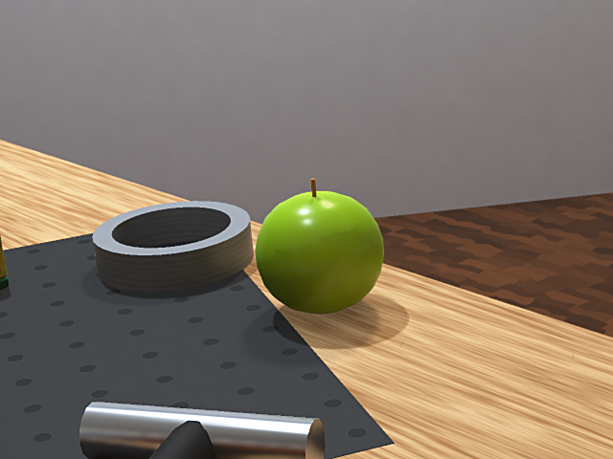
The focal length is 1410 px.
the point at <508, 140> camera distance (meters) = 3.40
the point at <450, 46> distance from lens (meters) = 3.31
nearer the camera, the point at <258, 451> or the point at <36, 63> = point at <258, 451>
